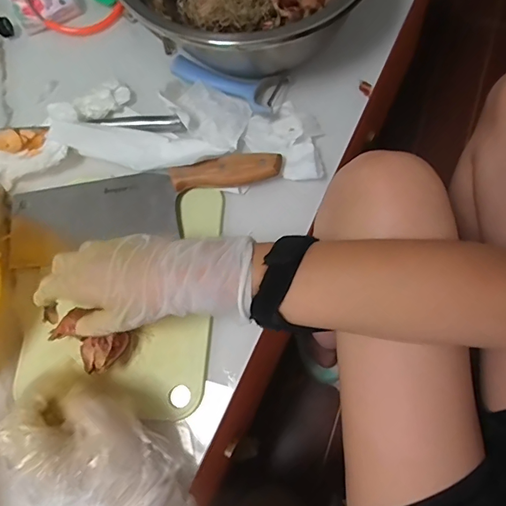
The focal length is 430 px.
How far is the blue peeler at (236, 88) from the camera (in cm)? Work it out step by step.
Edge pixels: (170, 67), (281, 89)
True span: about 12.8 cm
Apparent span = sqrt((281 - 170)^2 + (89 - 67)^2) = 113 px
Distance from the camera = focal length * true span / apparent span = 430 * 12.8 / 113 = 48.7 cm
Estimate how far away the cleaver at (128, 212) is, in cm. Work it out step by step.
Edge pixels: (11, 223), (279, 173)
True span: about 28.3 cm
Apparent span = sqrt((279 - 11)^2 + (223 - 173)^2) = 273 px
Distance from the camera = focal length * true span / apparent span = 430 * 28.3 / 273 = 44.6 cm
